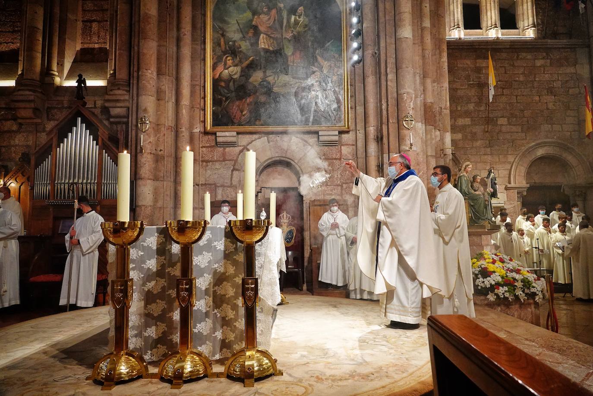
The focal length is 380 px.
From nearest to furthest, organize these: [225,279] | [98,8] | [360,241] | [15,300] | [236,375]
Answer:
[236,375], [225,279], [360,241], [15,300], [98,8]

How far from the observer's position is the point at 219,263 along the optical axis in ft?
8.91

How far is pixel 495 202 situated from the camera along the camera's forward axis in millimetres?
12344

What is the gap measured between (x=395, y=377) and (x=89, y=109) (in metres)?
9.09

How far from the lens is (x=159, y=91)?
7945 millimetres

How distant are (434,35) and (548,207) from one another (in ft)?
31.0

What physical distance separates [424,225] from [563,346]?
160 cm

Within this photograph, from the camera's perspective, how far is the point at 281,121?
8.54 meters

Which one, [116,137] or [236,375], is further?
[116,137]

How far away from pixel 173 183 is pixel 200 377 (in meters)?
6.31

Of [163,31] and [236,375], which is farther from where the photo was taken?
[163,31]

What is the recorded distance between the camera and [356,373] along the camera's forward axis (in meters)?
2.46

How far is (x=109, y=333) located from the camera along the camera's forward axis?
258cm

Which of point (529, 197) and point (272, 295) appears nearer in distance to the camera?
point (272, 295)

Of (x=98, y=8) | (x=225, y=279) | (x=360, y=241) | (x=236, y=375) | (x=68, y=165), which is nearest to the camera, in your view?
(x=236, y=375)

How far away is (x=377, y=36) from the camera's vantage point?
8.39 m

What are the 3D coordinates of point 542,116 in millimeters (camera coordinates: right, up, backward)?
(8891, 2922, -13734)

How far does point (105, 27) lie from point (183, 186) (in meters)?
9.99

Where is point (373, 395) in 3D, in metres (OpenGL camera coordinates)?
(0.42, -1.08, -2.08)

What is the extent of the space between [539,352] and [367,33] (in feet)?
23.8

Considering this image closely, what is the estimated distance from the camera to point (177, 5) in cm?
840

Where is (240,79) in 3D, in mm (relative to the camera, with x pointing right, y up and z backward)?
(-1263, 2667, -8594)

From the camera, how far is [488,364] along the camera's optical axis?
0.63 metres
